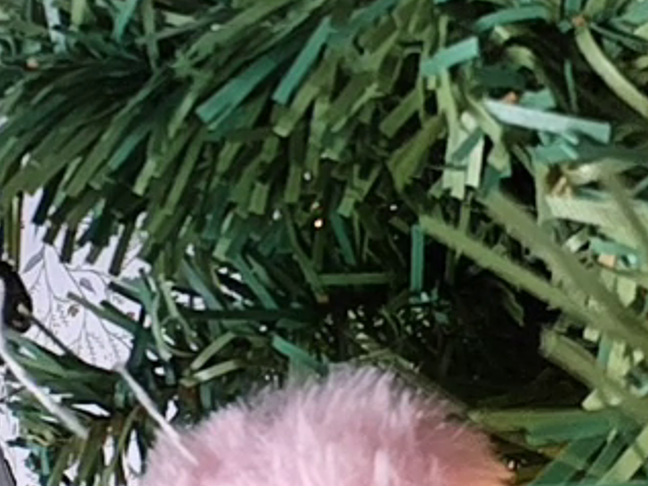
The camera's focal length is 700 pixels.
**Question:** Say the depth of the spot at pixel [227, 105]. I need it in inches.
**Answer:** 3.3 inches

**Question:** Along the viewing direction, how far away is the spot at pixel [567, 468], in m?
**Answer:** 0.066 metres

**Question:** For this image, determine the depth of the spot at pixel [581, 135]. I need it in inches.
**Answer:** 2.5 inches

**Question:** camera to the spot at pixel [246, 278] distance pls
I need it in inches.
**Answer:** 3.9 inches

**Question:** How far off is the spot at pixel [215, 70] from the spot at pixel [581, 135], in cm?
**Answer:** 4.5 centimetres

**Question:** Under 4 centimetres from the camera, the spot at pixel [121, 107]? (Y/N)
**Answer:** N

